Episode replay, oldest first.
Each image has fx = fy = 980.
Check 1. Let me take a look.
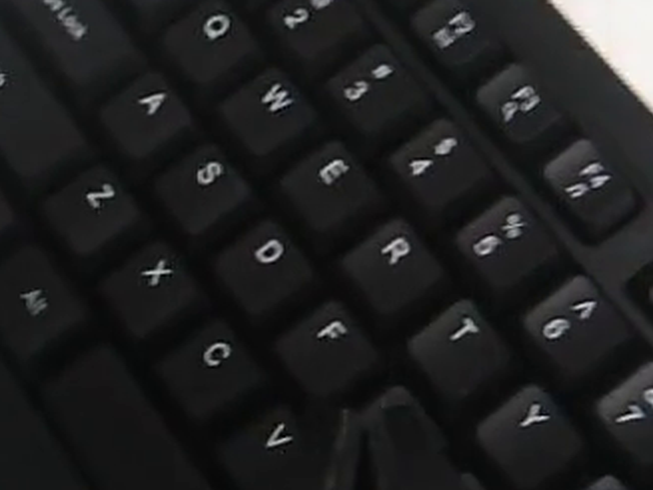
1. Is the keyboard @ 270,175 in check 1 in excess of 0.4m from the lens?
No.
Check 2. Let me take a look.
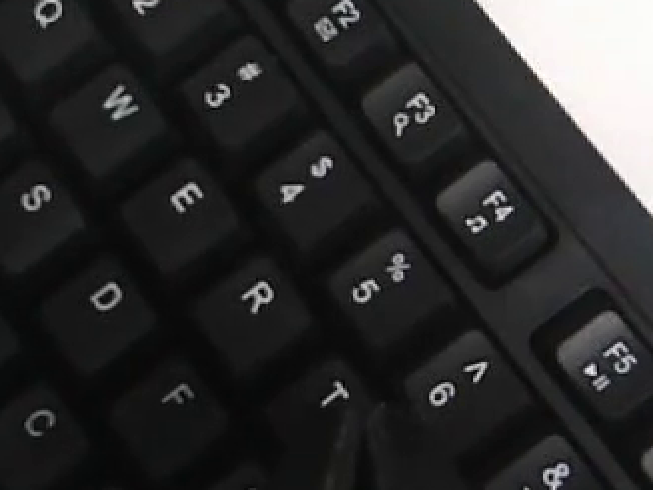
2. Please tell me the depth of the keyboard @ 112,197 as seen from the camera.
0.154m.
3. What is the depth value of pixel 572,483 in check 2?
0.141m.
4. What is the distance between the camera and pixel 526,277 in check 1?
0.175m.
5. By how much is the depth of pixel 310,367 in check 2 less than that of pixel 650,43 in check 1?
0.060m.
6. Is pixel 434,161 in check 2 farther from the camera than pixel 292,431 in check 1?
No.
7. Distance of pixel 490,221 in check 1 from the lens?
0.178m.
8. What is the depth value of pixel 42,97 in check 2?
0.157m.
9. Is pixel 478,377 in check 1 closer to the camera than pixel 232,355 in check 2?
No.
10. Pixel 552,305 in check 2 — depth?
0.147m.
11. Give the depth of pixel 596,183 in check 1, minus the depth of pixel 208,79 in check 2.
0.024m.
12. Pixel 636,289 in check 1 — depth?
0.174m.
